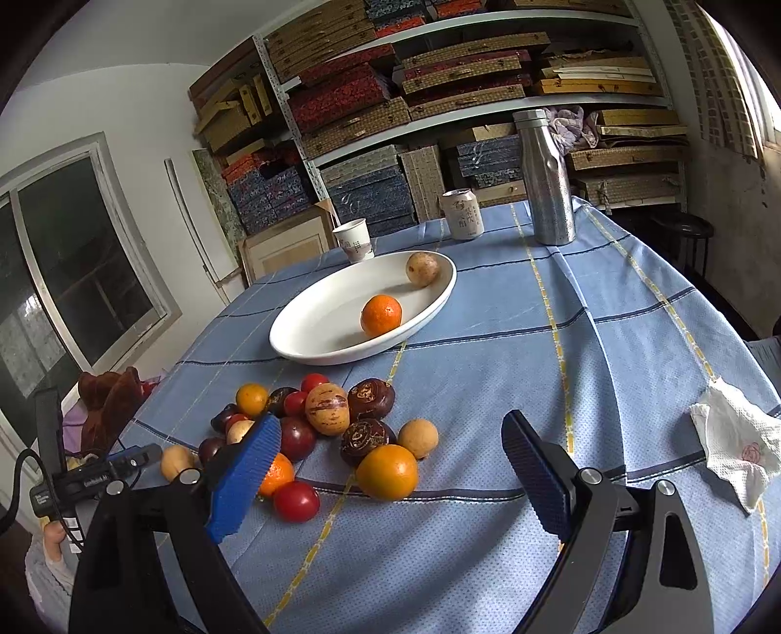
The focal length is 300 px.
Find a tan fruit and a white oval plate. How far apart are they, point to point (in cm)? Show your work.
Tan fruit: pixel (422, 268), depth ≈ 37.8 cm
White oval plate: pixel (318, 322), depth ≈ 42.7 cm
Difference across the image ≈ 16.1 cm
Depth difference = 42.7 - 37.8 = 4.9 cm
Distance = sqrt(difference across the image^2 + depth difference^2) = sqrt(16.1^2 + 4.9^2) = 16.8 cm
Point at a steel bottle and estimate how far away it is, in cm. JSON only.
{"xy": [545, 178], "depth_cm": 35.1}
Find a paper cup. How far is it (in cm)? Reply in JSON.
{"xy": [355, 240], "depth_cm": 58.2}
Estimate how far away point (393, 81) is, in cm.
116.3
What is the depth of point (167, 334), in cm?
117.3
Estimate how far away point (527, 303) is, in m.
0.31
